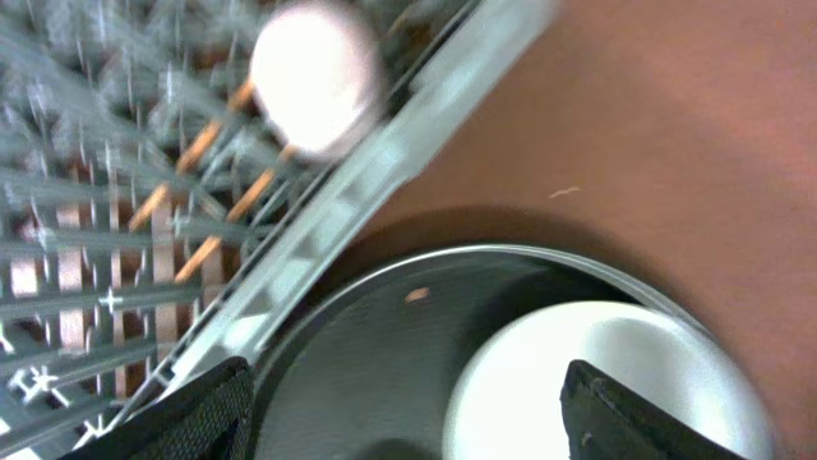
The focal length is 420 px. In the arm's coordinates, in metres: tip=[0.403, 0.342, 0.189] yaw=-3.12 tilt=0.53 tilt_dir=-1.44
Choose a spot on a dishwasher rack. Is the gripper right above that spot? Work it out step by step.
Dishwasher rack: at (123, 70)
Going straight down, the gripper lands at: (422, 305)
Gap right in the picture ≈ -0.220 m
Gap up in the picture ≈ 0.168 m
Picture right, in the arm's axes = (cos(yaw), sin(yaw)) = (cos(-3.12), sin(-3.12)) = (-1.000, -0.022)
Picture up, in the arm's axes = (-sin(yaw), cos(yaw)) = (0.022, -1.000)
Move = gap right · picture right + gap up · picture up = -0.220 · (-1.000, -0.022) + 0.168 · (0.022, -1.000) = (0.224, -0.163) m
Target = tip + move = (0.403, 0.342) + (0.224, -0.163) = (0.627, 0.179) m
Distance to move = √(0.224² + (-0.163)²) = 0.277 m
Lined up (within 0.02 m)? 0.277 ≥ 0.02, so no
